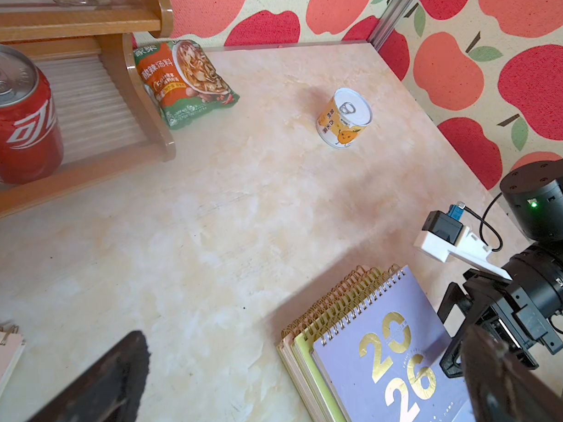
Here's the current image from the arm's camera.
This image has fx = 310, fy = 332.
(1) How far should the fingers shift up or down, in the wrist frame, to be in line with the lilac calendar seen at (x=388, y=370)?
Solution: down: 20.9 cm
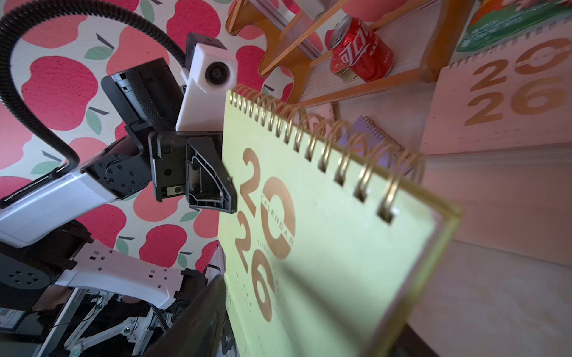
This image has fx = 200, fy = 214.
(2) How far should the fingers shift up or down, in the wrist frame, to be in line with the green packet seen at (x=511, y=28)?
Solution: up: 12.5 cm
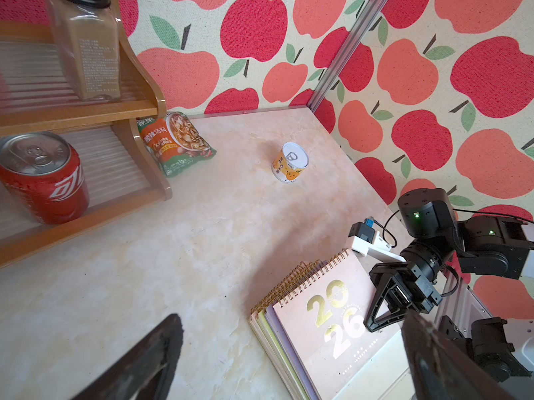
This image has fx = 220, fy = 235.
(3) How far should the fingers shift up or down, in the wrist frame, to be in line with the jar seen at (x=87, y=52)?
Solution: up: 10.6 cm
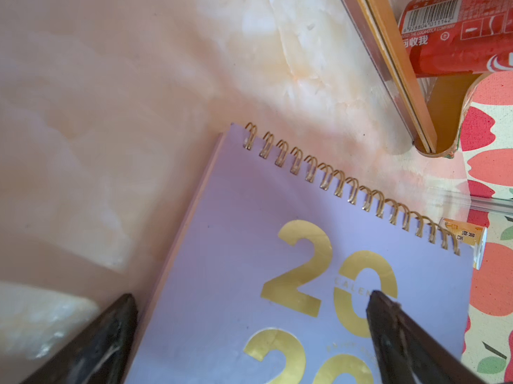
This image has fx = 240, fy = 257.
(4) How far should the fingers shift up or down, in the wrist frame, to be in line with the red can seen at (x=500, y=18)?
Solution: up: 10.2 cm
